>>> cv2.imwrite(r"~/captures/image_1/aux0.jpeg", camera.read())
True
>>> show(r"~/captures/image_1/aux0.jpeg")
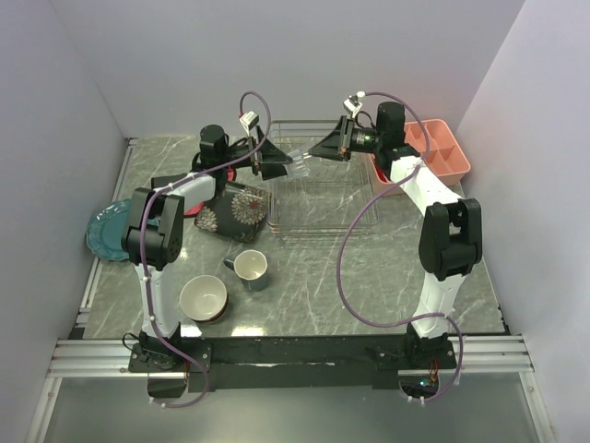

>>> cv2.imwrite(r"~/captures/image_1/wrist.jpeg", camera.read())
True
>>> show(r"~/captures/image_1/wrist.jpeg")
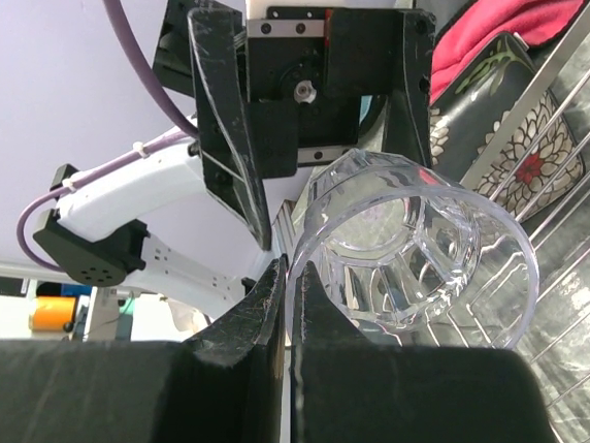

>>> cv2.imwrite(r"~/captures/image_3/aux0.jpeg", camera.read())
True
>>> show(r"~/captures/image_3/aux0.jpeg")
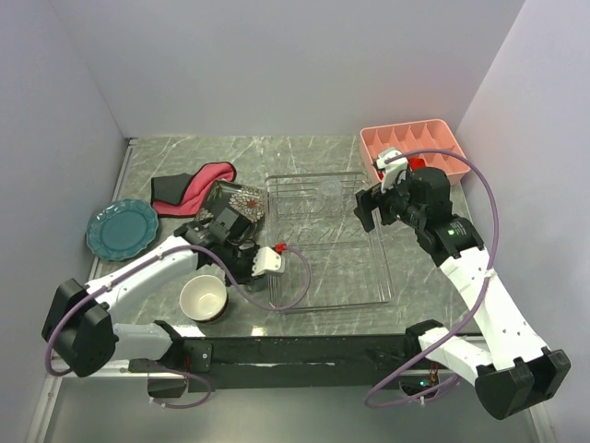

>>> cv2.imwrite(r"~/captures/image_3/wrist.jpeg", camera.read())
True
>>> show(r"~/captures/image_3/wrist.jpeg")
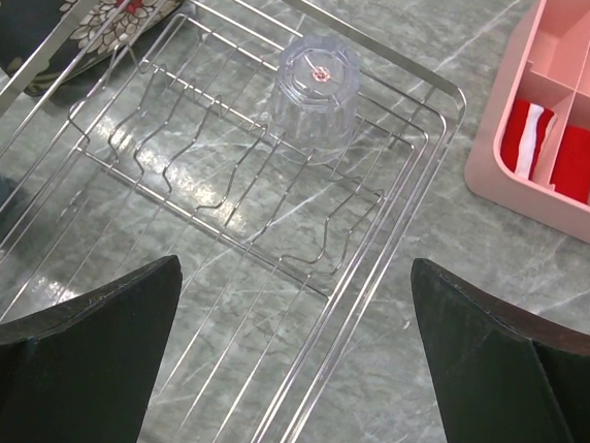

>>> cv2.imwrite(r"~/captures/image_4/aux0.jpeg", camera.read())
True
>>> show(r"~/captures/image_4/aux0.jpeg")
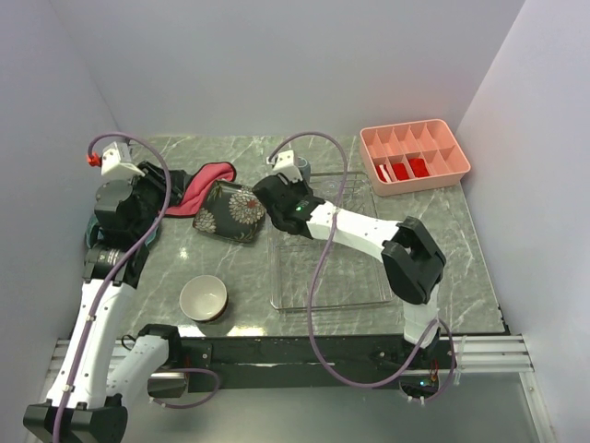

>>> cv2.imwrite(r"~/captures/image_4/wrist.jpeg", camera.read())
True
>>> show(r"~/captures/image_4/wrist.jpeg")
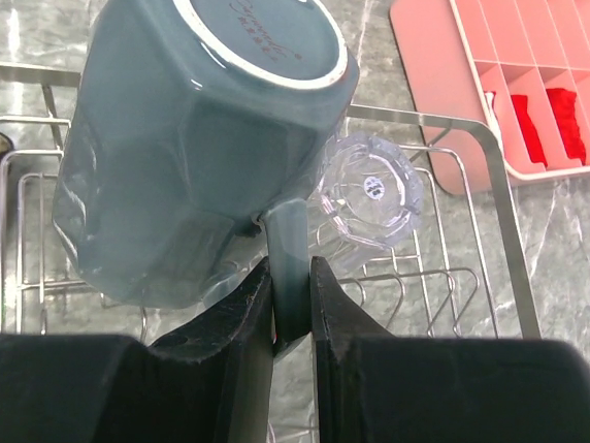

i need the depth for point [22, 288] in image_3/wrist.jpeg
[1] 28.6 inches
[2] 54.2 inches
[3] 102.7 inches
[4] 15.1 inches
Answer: [4]
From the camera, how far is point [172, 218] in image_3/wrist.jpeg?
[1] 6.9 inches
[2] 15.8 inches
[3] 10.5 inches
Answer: [2]
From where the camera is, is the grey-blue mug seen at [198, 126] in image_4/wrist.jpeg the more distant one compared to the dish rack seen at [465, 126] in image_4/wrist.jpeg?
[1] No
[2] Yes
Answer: [1]
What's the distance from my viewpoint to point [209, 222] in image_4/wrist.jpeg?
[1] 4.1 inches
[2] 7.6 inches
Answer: [1]
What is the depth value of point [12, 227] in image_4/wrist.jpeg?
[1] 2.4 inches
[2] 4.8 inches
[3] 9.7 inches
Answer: [3]
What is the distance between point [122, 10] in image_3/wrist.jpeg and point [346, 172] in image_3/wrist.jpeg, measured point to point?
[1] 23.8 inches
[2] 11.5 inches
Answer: [2]
